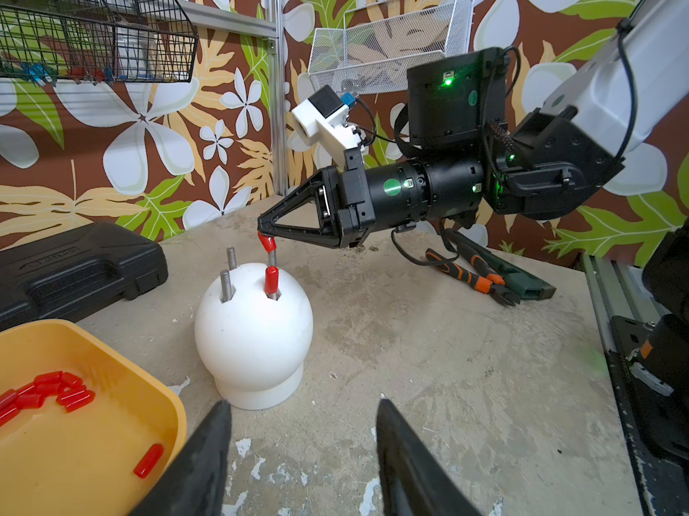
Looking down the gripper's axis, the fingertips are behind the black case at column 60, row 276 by 26.2 centimeters.
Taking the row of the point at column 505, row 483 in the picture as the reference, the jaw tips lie above it.
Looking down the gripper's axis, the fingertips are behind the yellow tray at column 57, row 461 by 8.0 centimeters.
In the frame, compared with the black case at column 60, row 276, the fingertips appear lower.
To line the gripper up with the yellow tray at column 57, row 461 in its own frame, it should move 20.8 centimeters to the left and 16.7 centimeters down.
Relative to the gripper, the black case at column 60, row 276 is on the left.
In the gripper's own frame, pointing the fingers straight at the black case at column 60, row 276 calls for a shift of 32.0 centimeters to the left and 10.8 centimeters down.
